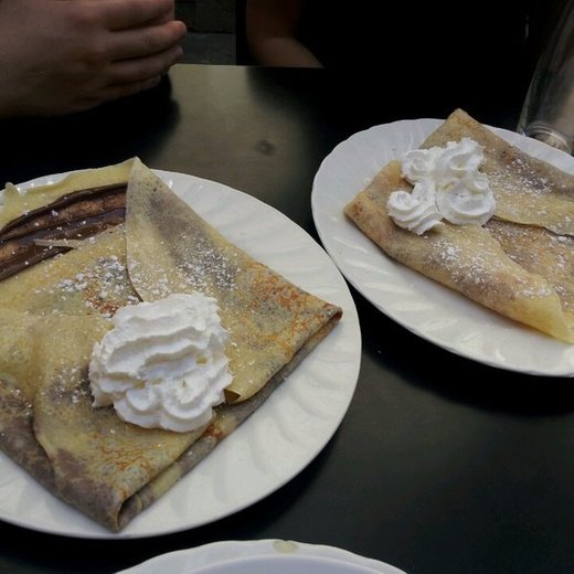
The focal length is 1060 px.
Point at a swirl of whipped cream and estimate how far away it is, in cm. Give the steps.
Location: (162, 363)
Edges: (95, 406), (219, 318)
Size in the image = √((219 − 95)² + (406 − 318)²) = 152 px
Real size ≈ 8.0 cm
Distance = focal length × real size / size in the image = 1060 × 8.0 / 152 = 55.8 cm
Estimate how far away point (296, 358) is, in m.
0.599
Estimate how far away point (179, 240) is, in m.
0.664
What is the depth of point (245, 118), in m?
0.809
